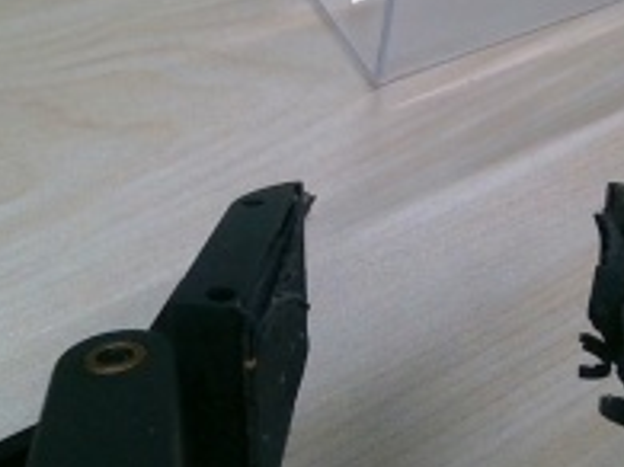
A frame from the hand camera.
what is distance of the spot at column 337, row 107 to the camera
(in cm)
17.7 cm
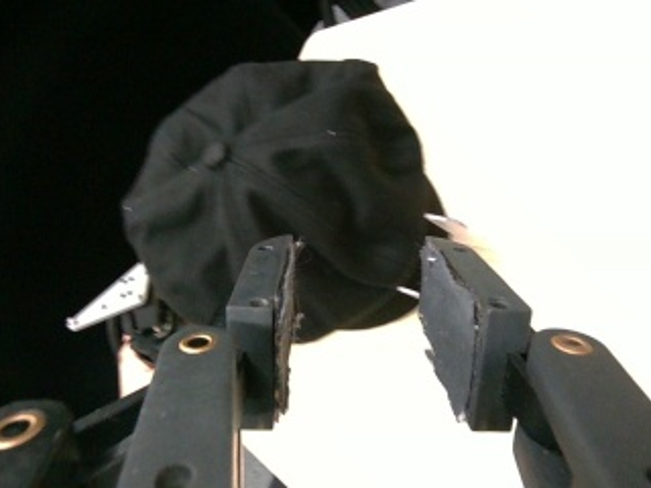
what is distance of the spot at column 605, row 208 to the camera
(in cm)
33.8 cm
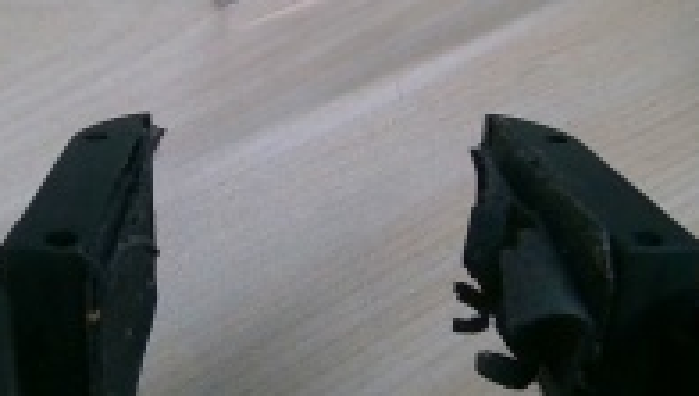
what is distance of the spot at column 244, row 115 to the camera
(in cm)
16.6 cm
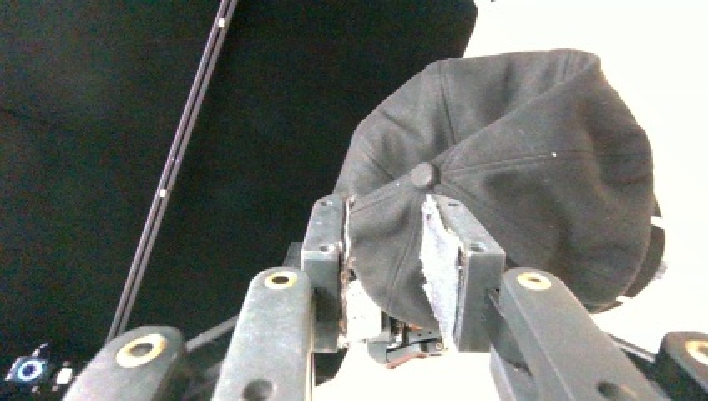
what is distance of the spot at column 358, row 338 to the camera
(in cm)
32.2 cm
